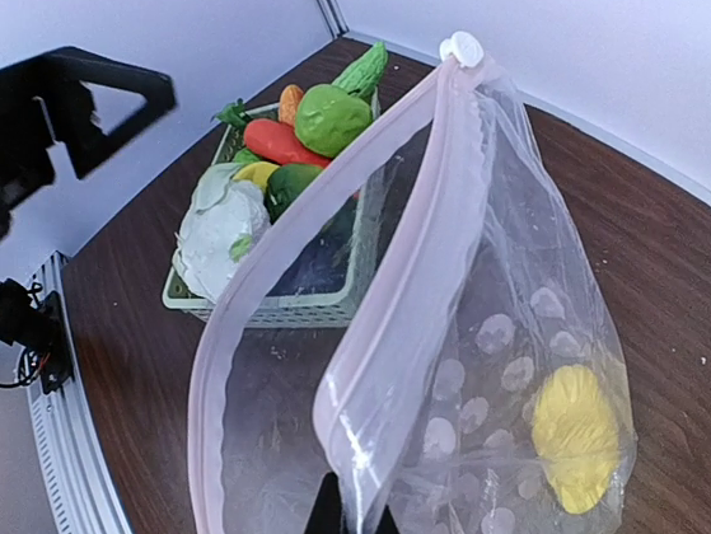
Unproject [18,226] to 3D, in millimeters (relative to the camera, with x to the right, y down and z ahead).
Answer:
(-630, -74, 634)

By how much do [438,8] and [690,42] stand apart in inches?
14.48

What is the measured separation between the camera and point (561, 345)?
34.1 cm

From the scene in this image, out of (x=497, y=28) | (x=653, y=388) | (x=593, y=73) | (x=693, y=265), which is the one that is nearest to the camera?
(x=653, y=388)

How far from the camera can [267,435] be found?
1.269ft

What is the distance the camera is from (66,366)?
525mm

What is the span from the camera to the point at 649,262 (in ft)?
1.16

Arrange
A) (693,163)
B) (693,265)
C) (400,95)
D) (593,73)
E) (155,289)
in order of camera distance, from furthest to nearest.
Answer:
(400,95) > (155,289) > (593,73) > (693,163) > (693,265)

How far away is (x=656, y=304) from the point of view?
33.1cm

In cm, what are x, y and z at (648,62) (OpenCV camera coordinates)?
(30.4, -21.0, 34.1)

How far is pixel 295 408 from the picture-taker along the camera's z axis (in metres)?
0.39

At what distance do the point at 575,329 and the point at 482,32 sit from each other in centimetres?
41.1

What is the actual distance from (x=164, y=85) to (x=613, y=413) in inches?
14.79

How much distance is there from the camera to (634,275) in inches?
13.90

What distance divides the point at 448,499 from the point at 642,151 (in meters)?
0.43

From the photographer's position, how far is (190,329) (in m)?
0.49

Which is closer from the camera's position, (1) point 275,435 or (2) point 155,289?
(1) point 275,435

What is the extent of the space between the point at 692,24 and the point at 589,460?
1.305 feet

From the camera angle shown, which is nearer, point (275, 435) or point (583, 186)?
point (275, 435)

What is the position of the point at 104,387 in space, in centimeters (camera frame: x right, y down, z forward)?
(-33.1, 16.0, 49.1)

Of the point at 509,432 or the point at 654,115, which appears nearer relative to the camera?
the point at 509,432

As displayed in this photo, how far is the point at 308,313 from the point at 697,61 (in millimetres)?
456

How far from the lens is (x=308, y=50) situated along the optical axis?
2.617 feet
